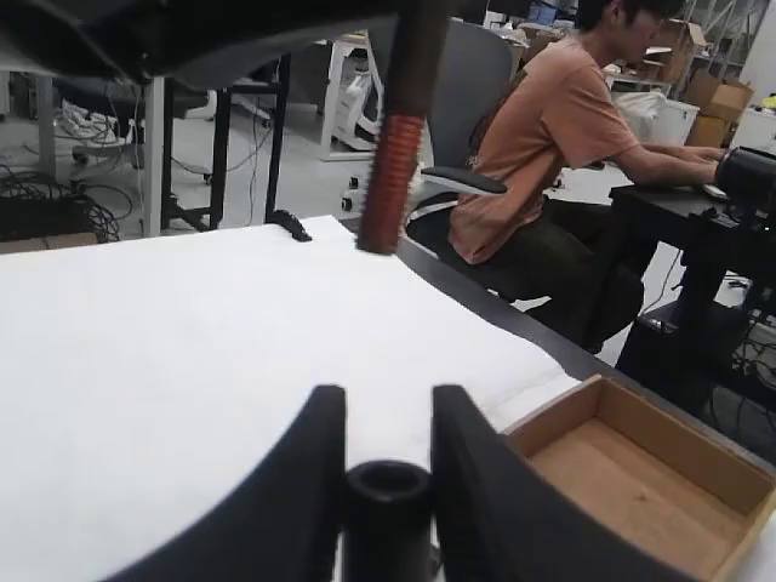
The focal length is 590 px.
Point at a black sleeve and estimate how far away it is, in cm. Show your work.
Location: (388, 508)
Endpoints: (344, 521), (431, 521)
Span in the image = 431 − 344 = 87 px
Physical span ≈ 1.5 cm
Distance from the camera = focal length × physical span / span in the image = 590 × 1.5 / 87 = 10.2 cm
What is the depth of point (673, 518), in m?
0.439
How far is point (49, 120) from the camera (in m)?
2.702
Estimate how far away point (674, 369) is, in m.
1.598
